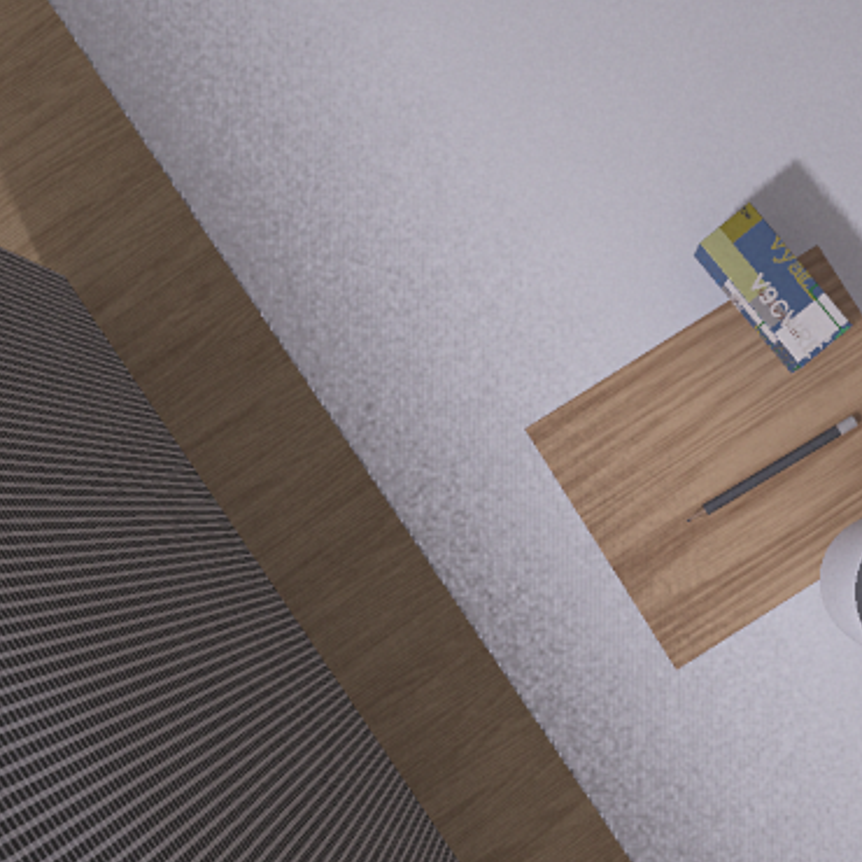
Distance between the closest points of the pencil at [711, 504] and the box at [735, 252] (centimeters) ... 4.9 centimeters
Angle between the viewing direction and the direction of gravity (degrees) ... 6 degrees
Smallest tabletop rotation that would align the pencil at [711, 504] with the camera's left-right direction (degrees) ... 31 degrees
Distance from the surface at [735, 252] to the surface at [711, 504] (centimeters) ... 18.7 centimeters
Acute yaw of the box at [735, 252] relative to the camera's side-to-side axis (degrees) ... 51 degrees
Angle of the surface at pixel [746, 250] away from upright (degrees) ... 90 degrees
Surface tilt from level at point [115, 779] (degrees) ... 90 degrees
